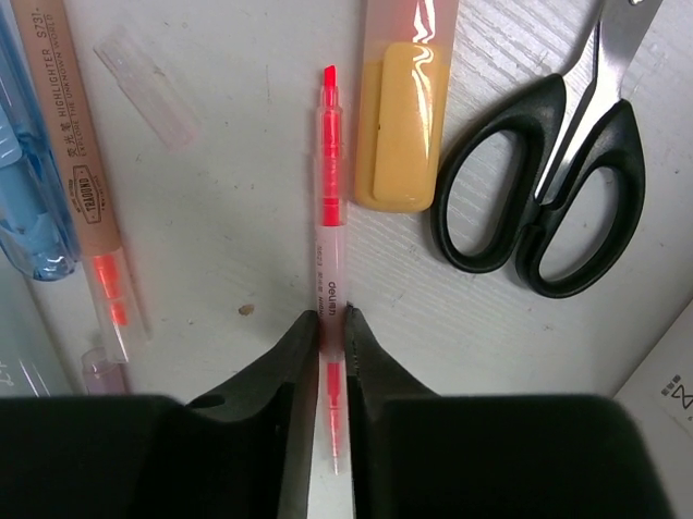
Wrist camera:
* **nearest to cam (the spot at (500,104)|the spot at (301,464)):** the spot at (301,464)
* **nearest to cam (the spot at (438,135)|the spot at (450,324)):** the spot at (438,135)
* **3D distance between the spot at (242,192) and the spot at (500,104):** 0.083m
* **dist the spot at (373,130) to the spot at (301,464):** 0.086m
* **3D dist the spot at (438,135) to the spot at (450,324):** 0.068m
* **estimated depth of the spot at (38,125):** 0.123m
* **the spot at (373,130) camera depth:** 0.118m
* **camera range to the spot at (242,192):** 0.136m
